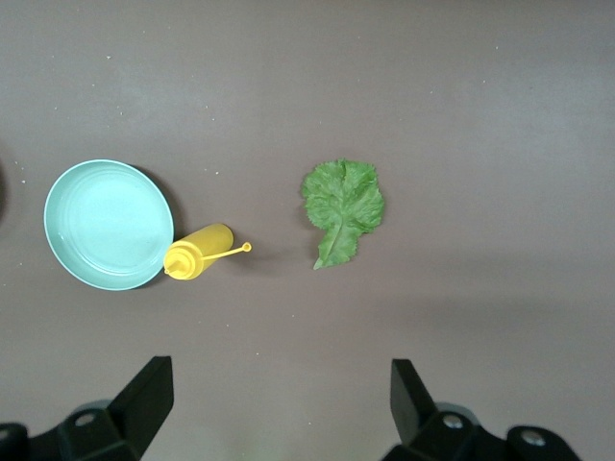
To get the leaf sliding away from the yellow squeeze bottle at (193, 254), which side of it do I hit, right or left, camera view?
Left.
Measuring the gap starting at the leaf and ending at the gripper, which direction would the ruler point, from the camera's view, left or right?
Left.
